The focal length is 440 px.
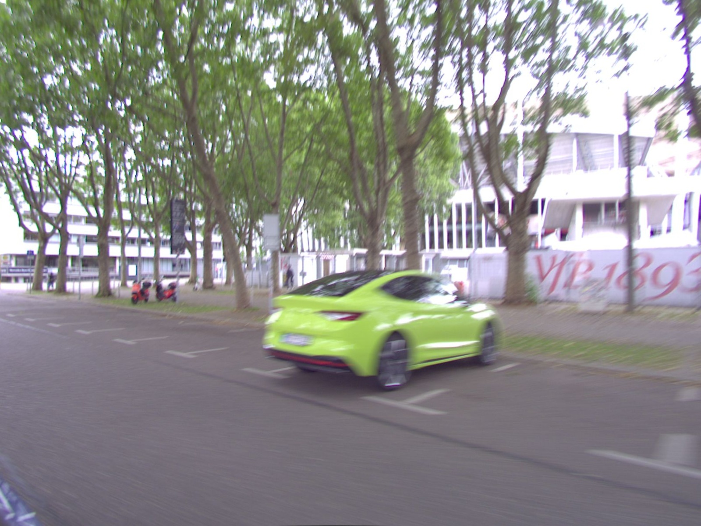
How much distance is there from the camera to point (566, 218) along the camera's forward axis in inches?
2383

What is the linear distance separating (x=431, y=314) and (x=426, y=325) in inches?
8.1

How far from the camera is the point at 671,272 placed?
18.9 meters

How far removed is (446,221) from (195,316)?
49042 millimetres

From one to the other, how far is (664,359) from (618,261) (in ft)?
44.3

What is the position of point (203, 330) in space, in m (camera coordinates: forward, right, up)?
(12.74, -4.34, -1.93)

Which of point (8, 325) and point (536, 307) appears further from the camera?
point (536, 307)

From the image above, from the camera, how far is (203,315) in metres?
17.2

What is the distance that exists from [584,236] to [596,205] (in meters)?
5.53

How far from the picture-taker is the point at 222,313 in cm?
1712

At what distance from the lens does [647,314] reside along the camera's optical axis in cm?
1462

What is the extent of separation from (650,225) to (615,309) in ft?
175

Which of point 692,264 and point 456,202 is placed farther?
point 456,202

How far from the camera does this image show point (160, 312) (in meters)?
18.7

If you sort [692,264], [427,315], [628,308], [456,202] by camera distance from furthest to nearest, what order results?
[456,202] > [692,264] > [628,308] > [427,315]

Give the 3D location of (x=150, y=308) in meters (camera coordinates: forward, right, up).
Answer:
(20.48, -9.49, -2.09)

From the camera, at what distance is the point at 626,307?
1811 centimetres

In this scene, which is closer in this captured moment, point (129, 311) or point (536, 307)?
point (536, 307)

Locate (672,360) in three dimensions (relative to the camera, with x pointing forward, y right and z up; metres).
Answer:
(8.15, 5.85, -1.72)

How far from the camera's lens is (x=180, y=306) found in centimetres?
2108

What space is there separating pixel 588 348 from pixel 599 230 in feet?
192

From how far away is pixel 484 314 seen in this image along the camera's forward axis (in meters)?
7.57

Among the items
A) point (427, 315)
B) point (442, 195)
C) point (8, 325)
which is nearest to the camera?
point (427, 315)
